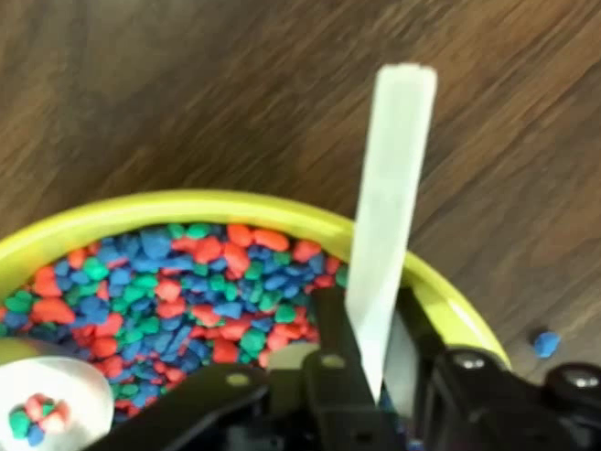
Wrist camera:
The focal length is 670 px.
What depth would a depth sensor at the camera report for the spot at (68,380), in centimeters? 17.4 cm
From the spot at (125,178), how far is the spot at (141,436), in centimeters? 12.2 cm
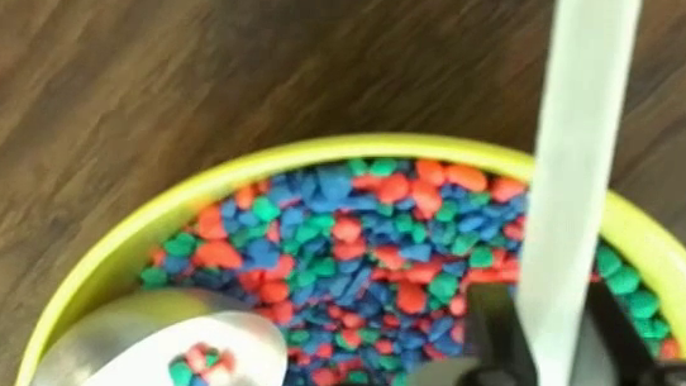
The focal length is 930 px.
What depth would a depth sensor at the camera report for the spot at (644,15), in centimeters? 23.7 cm
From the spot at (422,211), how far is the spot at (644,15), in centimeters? 7.8 cm
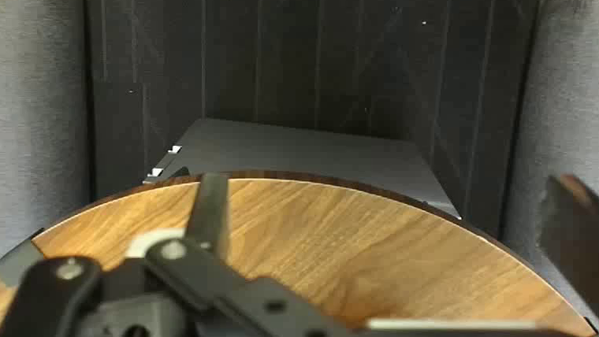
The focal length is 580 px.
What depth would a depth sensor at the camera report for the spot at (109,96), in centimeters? 149.3 cm
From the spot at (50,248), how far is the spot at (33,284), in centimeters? 45.8 cm
